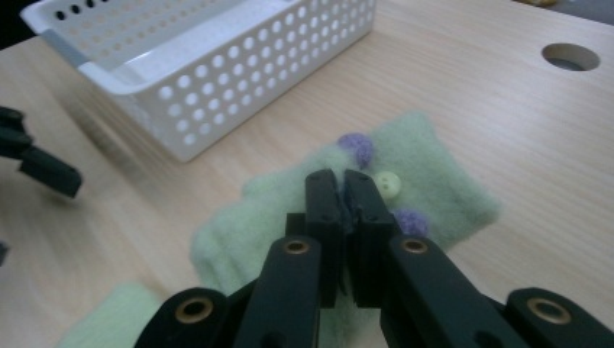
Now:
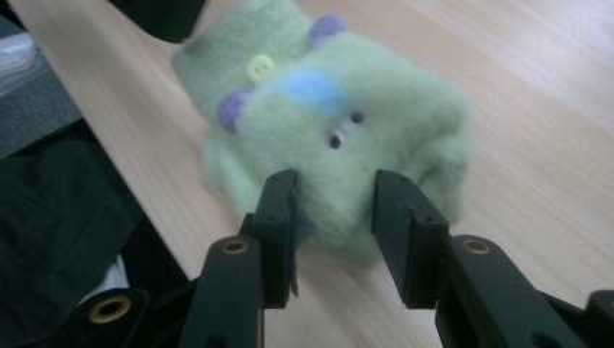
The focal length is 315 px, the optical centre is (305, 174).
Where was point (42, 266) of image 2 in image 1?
out of view
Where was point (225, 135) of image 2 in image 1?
moved
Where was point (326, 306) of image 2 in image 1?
out of view
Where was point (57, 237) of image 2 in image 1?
out of view
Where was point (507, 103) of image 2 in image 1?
hidden
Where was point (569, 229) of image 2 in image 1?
out of view
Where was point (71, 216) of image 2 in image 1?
out of view
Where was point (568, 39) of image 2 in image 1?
hidden
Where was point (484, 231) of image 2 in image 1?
out of view
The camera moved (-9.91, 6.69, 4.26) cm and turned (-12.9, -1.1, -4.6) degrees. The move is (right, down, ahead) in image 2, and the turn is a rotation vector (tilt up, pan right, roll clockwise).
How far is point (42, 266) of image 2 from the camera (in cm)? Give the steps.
Match in image 1: out of view, so can't triangulate
Estimated depth ≈ 21.1 cm
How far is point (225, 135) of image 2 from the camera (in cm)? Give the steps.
Match in image 1: it moved, so can't triangulate
Estimated depth ≈ 10.0 cm
